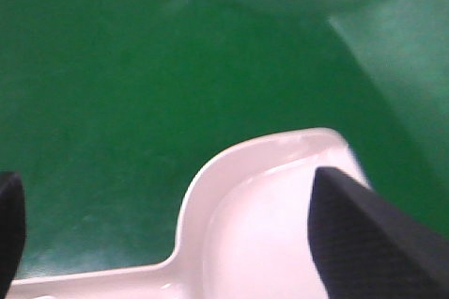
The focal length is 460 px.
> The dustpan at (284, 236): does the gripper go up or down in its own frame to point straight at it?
Down.
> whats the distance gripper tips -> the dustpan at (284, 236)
28.1 centimetres.
